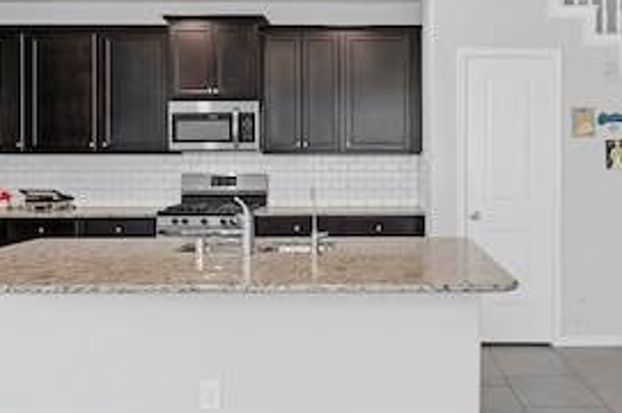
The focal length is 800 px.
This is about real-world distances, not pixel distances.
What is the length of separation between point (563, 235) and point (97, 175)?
3.98 meters

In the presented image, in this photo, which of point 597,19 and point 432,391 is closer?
point 432,391

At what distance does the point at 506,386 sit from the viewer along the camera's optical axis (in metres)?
4.68

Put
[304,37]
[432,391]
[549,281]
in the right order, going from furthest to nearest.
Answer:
[304,37]
[549,281]
[432,391]

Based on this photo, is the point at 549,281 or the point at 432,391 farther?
the point at 549,281

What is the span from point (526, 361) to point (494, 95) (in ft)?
6.03

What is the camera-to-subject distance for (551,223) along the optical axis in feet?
18.2

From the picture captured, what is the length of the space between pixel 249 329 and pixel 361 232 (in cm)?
285

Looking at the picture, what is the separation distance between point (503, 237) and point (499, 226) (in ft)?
0.29

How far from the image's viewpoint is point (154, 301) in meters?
3.40

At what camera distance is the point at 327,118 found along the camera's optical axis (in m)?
6.62

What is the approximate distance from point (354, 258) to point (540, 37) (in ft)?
9.09

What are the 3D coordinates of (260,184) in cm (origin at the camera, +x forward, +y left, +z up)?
(692, 42, 20)

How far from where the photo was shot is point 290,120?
6.65 meters

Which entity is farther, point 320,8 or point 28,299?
point 320,8

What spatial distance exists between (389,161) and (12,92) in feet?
10.5

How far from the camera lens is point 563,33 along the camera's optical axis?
17.9 feet

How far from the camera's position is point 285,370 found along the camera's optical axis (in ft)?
11.1

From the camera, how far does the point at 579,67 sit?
546 centimetres

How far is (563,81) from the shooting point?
18.0 ft

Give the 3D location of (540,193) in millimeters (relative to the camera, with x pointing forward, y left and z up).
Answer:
(5540, -1637, 91)

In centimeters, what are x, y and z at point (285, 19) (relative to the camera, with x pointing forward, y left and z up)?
(683, 21, 162)

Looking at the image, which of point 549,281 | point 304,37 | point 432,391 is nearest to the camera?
point 432,391
